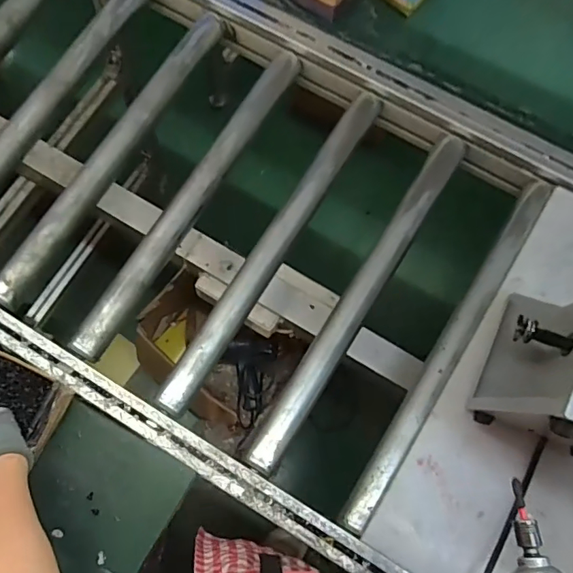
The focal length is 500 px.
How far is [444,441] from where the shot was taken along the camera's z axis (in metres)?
0.662

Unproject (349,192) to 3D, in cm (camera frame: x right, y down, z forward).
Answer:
(17.9, -26.6, 164.3)

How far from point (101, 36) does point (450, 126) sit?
600 millimetres

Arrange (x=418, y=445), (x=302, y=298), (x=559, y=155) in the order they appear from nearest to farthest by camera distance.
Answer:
(x=418, y=445), (x=559, y=155), (x=302, y=298)

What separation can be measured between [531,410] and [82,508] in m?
0.554

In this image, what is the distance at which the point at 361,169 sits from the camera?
1.625 metres

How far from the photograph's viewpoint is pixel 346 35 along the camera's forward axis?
88.3 centimetres

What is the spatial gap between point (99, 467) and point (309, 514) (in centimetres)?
27.6

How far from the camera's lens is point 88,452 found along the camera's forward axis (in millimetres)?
595

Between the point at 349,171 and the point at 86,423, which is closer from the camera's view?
the point at 86,423

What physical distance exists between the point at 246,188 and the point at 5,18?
849mm

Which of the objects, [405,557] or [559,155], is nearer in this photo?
[405,557]

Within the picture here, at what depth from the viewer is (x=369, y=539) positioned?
0.606m

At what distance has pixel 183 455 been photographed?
614mm

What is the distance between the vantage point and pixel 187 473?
60.1 centimetres

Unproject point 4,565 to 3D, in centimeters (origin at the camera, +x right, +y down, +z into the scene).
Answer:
(-19.8, 19.5, 30.2)

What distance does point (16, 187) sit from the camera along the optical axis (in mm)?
1052

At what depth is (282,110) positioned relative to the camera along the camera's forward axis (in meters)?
1.568

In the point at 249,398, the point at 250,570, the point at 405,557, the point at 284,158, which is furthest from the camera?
the point at 284,158

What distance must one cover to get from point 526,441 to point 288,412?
30.6 centimetres

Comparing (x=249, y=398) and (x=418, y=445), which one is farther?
(x=249, y=398)

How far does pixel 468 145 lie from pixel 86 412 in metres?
0.701

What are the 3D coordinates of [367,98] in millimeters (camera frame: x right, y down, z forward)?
(116, -278, 858)
